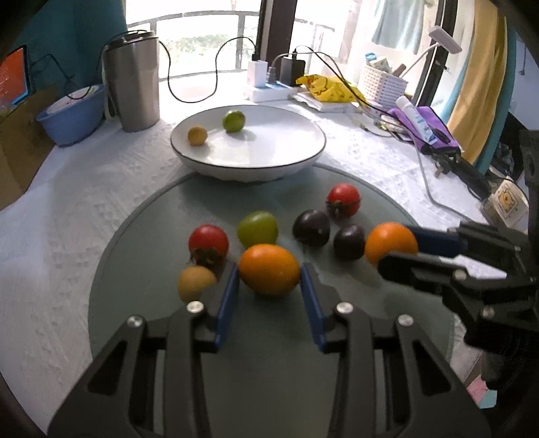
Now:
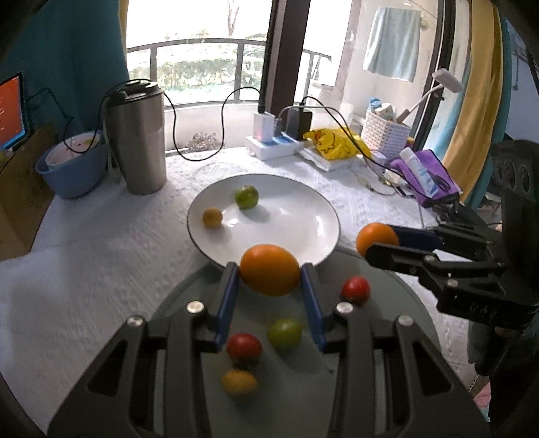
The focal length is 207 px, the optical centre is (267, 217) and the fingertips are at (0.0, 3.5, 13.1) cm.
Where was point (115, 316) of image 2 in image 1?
[90, 228]
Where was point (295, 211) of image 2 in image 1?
[282, 134]
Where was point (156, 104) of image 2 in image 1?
[152, 46]
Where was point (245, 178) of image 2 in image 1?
[233, 107]
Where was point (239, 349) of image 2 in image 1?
[200, 240]
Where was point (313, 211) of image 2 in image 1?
[300, 133]
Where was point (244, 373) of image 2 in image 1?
[202, 268]
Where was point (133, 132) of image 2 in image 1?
[129, 71]
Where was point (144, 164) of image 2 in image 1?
[137, 101]
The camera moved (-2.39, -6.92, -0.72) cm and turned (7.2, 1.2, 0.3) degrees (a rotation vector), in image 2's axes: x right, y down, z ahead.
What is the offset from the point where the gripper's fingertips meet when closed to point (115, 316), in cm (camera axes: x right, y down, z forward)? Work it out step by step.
In image 1: (90, 228)
Lens distortion: too large to triangulate
Depth ≈ 14.4 cm
Right of the camera ≈ -15.0 cm
Down from the camera ≈ 9.8 cm
From the fingertips = (right, down, depth) − fingertips = (-15.0, 9.8, 14.4) − (0.0, 3.5, 13.1) = (-15.0, 6.3, 1.3) cm
Between the fingers? no
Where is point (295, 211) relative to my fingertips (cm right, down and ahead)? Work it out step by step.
In image 1: (282, 134)
Lens distortion: too large to triangulate
Depth ≈ 28.2 cm
Right of the camera = (x − centre x) × depth / focal length = (295 − 267) × 28.2 / 207 = 3.8 cm
Down from the camera = (y − centre y) × depth / focal length = (211 − 217) × 28.2 / 207 = -0.8 cm
From the fingertips = (right, down, depth) − fingertips = (3.8, -0.8, 28.2) − (0.0, 3.5, 13.1) = (3.8, -4.3, 15.1) cm
Between the fingers? no
